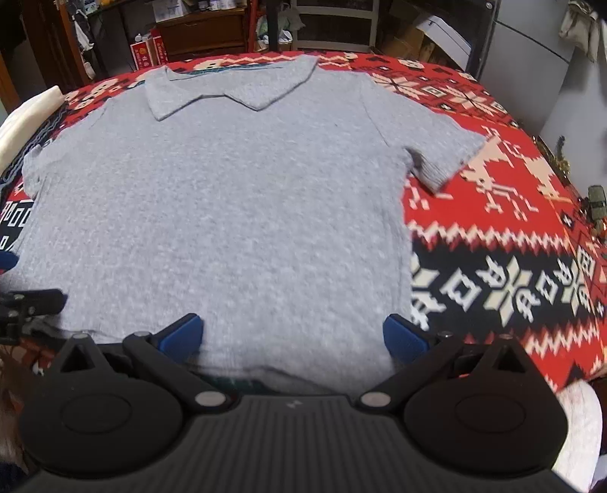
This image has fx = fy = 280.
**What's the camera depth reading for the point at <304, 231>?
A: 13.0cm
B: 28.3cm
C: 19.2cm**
C

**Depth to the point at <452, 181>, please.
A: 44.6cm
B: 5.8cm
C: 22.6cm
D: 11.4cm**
C

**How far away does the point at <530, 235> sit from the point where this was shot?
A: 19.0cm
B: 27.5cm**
A

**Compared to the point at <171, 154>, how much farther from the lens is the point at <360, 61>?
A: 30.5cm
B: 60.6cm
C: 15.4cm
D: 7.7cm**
C

